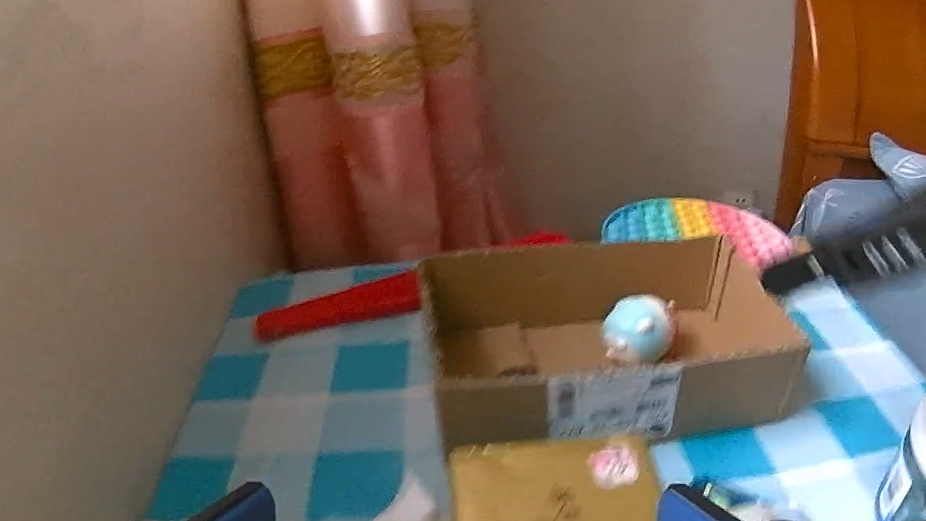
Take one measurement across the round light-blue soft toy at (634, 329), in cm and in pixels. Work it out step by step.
True span: about 4.8 cm
Opposite edges: (602, 329), (675, 329)
Apparent span = 675 - 602 = 73 px
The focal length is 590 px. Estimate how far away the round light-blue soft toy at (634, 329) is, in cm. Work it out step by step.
Distance = focal length * true span / apparent span = 590 * 4.8 / 73 = 38.8 cm
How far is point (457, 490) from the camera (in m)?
0.247
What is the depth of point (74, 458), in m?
0.250
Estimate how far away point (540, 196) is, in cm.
119.3
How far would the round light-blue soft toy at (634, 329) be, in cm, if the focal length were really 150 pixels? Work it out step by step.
Distance = focal length * true span / apparent span = 150 * 4.8 / 73 = 9.9 cm
